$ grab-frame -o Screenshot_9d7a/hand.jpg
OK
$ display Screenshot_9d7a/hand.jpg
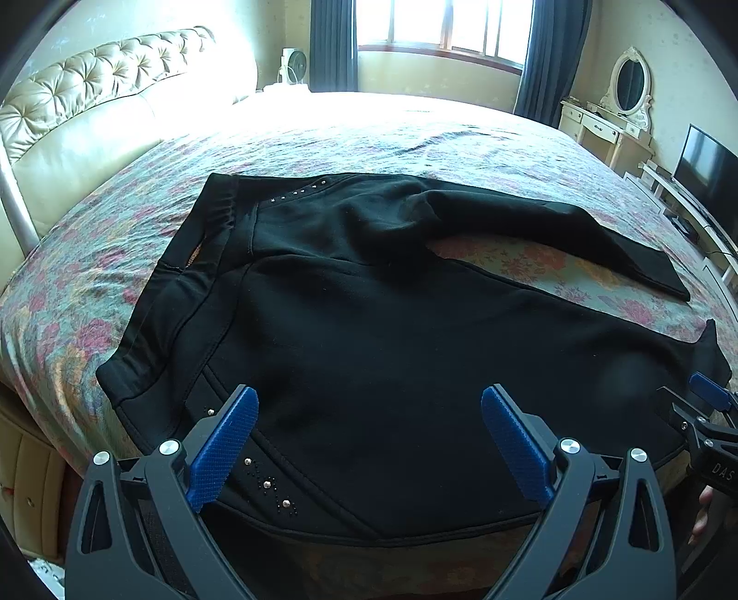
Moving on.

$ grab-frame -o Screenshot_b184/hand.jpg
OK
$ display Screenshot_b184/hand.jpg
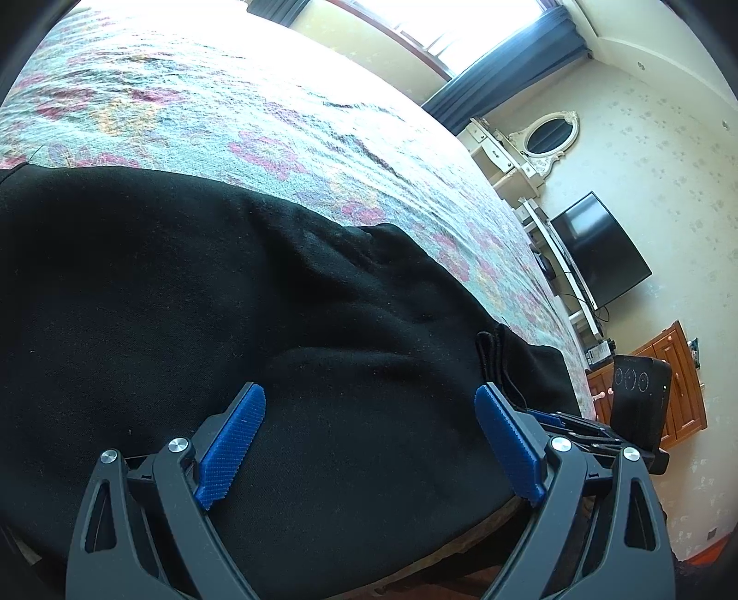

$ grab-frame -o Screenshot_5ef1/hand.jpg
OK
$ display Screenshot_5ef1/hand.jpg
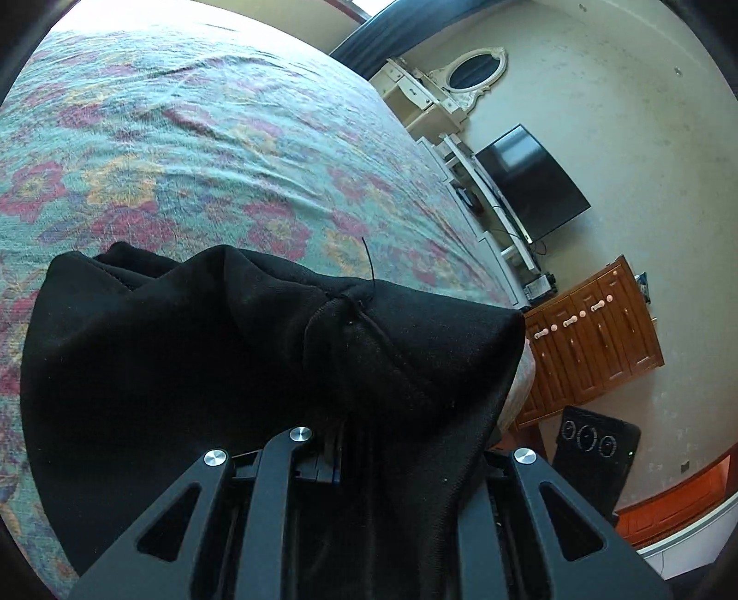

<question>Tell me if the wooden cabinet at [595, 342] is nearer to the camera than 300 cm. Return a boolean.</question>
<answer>true</answer>
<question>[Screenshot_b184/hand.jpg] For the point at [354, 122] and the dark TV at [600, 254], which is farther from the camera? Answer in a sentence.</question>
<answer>Looking at the point at [354, 122] and the dark TV at [600, 254], the one further back is the dark TV at [600, 254].</answer>
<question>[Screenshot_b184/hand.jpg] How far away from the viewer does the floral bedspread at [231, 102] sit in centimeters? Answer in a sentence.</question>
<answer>The z-distance from the camera to the floral bedspread at [231, 102] is 22.3 cm.</answer>
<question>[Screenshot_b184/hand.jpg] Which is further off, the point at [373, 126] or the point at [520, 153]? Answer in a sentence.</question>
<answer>When the point at [373, 126] and the point at [520, 153] are compared by camera distance, the farther is the point at [520, 153].</answer>
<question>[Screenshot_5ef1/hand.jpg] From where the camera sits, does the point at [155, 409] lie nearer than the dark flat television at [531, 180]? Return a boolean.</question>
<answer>true</answer>
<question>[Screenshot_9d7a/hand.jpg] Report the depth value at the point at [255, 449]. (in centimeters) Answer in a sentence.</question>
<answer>Relative to the camera, the point at [255, 449] sits at a depth of 16.1 cm.</answer>
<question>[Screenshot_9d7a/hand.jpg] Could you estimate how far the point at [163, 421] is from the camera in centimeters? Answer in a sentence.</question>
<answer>Measured from the camera, the point at [163, 421] is 16.3 cm away.</answer>
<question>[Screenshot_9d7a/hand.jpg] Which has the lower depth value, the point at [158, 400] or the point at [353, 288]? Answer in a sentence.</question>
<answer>Comparing the point at [158, 400] and the point at [353, 288], the smaller distance from the camera belongs to the point at [158, 400].</answer>
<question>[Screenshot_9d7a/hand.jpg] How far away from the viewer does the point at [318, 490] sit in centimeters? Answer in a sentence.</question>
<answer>The distance from the camera to the point at [318, 490] comes out to 14.7 cm.</answer>
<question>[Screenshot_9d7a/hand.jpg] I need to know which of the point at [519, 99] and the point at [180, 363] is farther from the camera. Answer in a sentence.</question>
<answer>Comparing the point at [180, 363] and the point at [519, 99], the more distant object is the point at [519, 99].</answer>
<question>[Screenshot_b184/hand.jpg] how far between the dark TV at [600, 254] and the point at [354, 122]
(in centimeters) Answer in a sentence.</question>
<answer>Measured point to point, the dark TV at [600, 254] and the point at [354, 122] are 190.1 cm apart.</answer>
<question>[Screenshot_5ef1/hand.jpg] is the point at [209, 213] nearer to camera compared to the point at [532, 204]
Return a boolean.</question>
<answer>true</answer>
